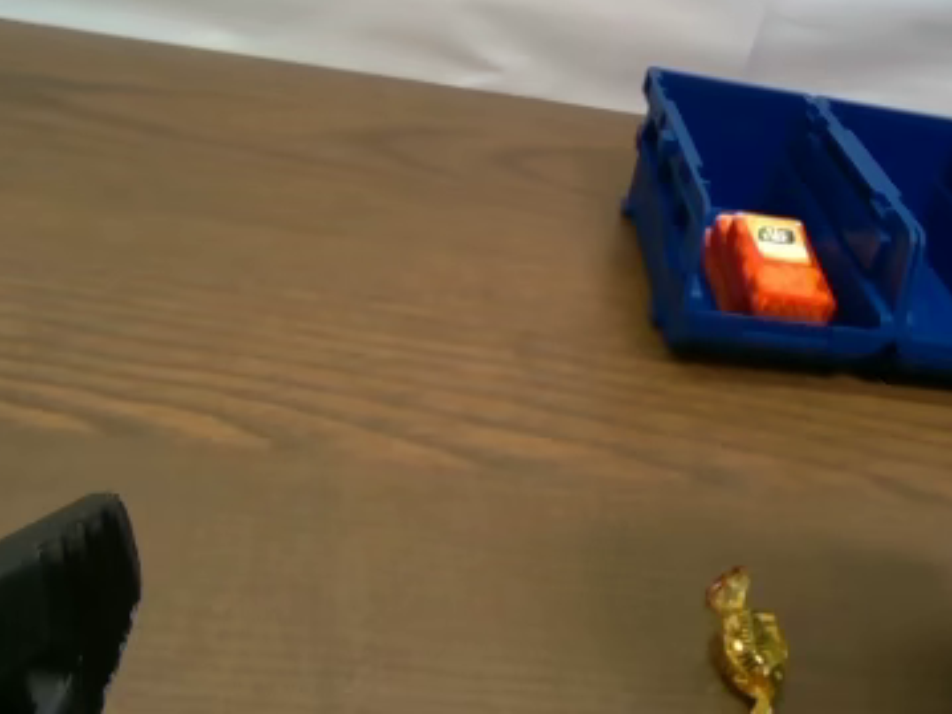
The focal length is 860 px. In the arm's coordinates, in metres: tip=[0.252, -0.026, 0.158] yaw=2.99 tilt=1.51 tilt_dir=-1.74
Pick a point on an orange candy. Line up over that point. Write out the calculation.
Orange candy: pixel (759, 264)
Going straight down, the gripper lands: below the picture
Error right in the picture ≈ 0.111 m
Error up in the picture ≈ 0.274 m
Picture right, in the arm's axes = (cos(yaw), sin(yaw)) = (cos(2.99), sin(2.99)) = (-0.989, 0.151)
Picture up, in the arm's axes = (-sin(yaw), cos(yaw)) = (-0.151, -0.989)
Move = error right × picture right + error up × picture up = 0.111 × (-0.989, 0.151) + 0.274 × (-0.151, -0.989) = (-0.151, -0.254) m
New position = tip + move = (0.252, -0.026) + (-0.151, -0.254) = (0.101, -0.280) m
Length of the move = √((-0.151)² + (-0.254)²) = 0.295 m
Lined up to begin with (within 0.02 m)? 0.295 ≥ 0.02, so no
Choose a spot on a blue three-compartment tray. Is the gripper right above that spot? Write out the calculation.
Blue three-compartment tray: pixel (802, 155)
Going straight down, the gripper lands: below the picture
Error right in the picture ≈ 0.146 m
Error up in the picture ≈ 0.374 m
Picture right, in the arm's axes = (cos(yaw), sin(yaw)) = (cos(2.99), sin(2.99)) = (-0.989, 0.151)
Picture up, in the arm's axes = (-sin(yaw), cos(yaw)) = (-0.151, -0.989)
Move = error right × picture right + error up × picture up = 0.146 × (-0.989, 0.151) + 0.374 × (-0.151, -0.989) = (-0.201, -0.348) m
New position = tip + move = (0.252, -0.026) + (-0.201, -0.348) = (0.051, -0.374) m
Length of the move = √((-0.201)² + (-0.348)²) = 0.402 m
Lined up (within 0.02 m)? 0.402 ≥ 0.02, so no
